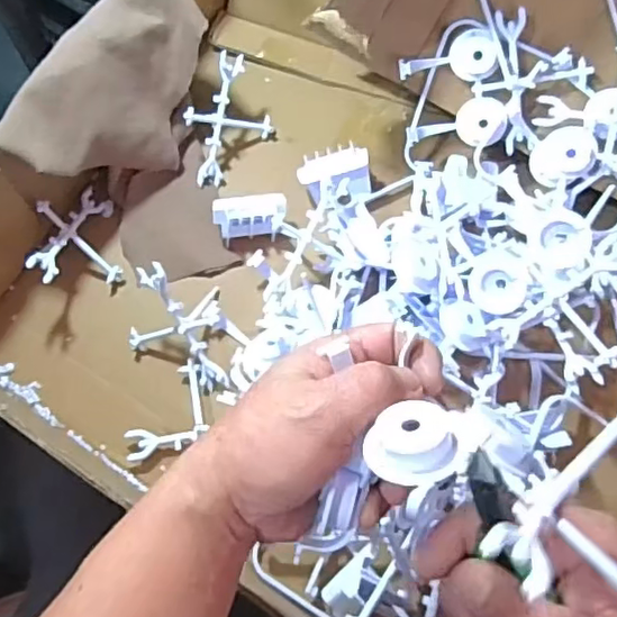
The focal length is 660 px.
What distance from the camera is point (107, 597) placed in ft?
0.91

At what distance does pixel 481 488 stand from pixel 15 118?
1.282 ft

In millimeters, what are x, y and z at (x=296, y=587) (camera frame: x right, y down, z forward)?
(-11, 199, 497)

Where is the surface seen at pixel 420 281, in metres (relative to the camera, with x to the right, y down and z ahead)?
(0.081, -0.021, 0.487)

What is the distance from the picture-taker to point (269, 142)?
59.8cm

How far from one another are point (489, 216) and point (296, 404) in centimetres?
33.4

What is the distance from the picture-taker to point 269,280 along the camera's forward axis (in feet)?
1.80

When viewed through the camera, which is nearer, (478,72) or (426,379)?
(426,379)

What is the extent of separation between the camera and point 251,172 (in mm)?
592

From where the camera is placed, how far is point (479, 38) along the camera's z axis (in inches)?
20.79

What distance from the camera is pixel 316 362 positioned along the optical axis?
31.0 centimetres

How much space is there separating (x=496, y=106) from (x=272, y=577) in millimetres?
409

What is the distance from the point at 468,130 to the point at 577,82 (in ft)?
0.30

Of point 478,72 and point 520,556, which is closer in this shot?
point 520,556

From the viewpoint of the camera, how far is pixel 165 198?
1.870ft

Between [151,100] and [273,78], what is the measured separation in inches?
5.45

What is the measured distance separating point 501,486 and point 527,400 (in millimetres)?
291

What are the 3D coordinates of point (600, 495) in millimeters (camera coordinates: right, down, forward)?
(226, 143, 549)

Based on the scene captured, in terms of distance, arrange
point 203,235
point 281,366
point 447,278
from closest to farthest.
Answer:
point 281,366
point 447,278
point 203,235

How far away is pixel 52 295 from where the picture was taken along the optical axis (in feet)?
1.80

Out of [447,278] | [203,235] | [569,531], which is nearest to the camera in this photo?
[569,531]

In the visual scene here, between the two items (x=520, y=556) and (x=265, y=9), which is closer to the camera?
(x=520, y=556)

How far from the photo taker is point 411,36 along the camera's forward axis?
53.9 cm
